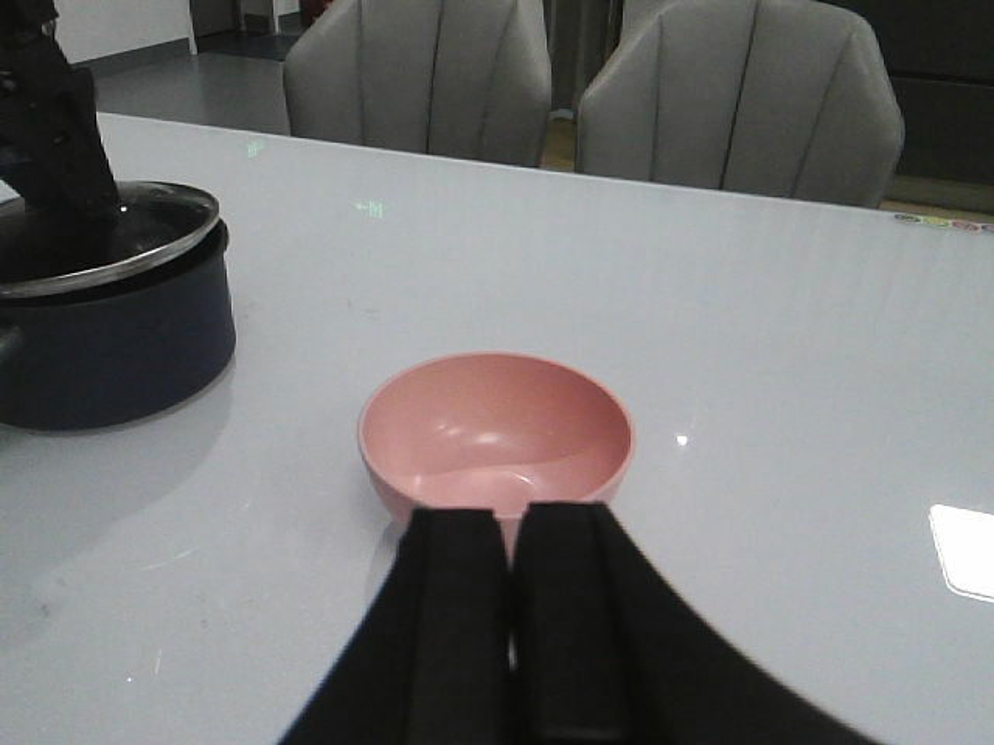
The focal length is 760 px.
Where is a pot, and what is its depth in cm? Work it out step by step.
Pixel: (115, 311)
Edge pixels: (117, 222), (117, 422)
Apparent span = 422 − 222 = 200 px
True span ≈ 11.6 cm
Depth = focal length × true span ÷ apparent span = 760 × 11.6 ÷ 200 = 44.1 cm
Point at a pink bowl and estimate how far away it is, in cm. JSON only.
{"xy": [499, 430], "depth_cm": 44.2}
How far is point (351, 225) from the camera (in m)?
0.743
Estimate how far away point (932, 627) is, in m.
0.357
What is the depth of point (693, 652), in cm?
7.8
